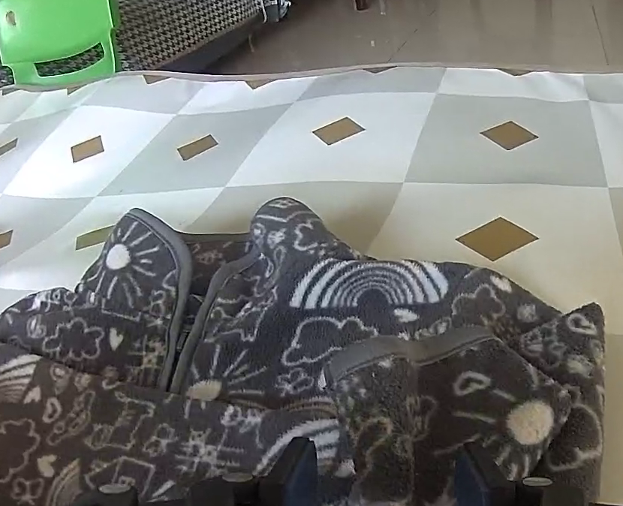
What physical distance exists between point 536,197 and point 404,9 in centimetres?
187.0

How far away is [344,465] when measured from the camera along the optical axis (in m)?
0.203

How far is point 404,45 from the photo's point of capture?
1.647m

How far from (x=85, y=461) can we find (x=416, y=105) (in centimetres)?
47.1

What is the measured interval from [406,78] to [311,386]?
0.475 m

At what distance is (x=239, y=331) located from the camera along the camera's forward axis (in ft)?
0.936

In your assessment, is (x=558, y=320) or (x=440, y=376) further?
(x=558, y=320)

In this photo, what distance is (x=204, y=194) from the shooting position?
517 mm

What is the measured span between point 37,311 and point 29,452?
0.338ft

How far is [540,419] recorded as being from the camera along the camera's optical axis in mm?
180

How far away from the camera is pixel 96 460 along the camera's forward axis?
0.233 metres

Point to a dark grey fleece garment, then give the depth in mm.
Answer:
(246, 357), 279 mm

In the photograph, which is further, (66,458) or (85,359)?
(85,359)

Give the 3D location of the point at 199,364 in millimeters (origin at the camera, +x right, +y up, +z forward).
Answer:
(-58, -56, 280)

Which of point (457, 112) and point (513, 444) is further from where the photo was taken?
point (457, 112)

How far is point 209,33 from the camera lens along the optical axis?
4.988 ft

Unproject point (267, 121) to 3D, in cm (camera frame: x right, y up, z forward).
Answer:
(-5.1, 14.9, 62.1)

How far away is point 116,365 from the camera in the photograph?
0.947ft
